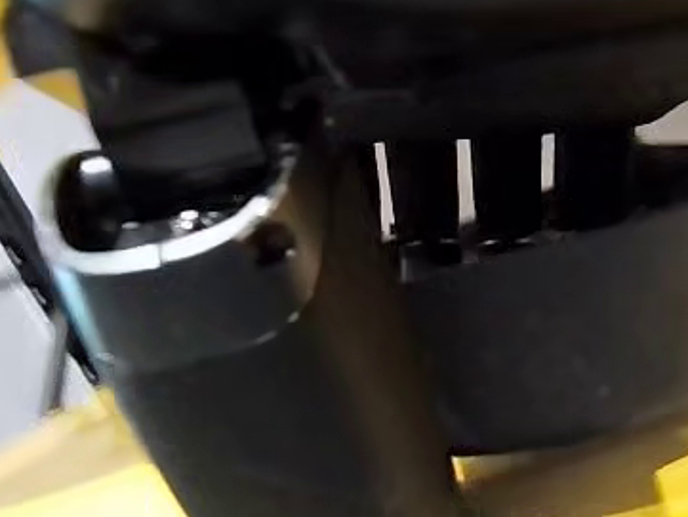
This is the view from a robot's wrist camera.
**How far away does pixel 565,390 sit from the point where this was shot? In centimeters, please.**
8.4 centimeters

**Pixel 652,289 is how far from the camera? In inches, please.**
3.2 inches

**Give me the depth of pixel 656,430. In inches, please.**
3.8 inches

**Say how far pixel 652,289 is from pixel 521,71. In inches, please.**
1.7 inches

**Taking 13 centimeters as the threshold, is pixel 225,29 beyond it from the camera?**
no

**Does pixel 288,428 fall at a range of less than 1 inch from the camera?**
no

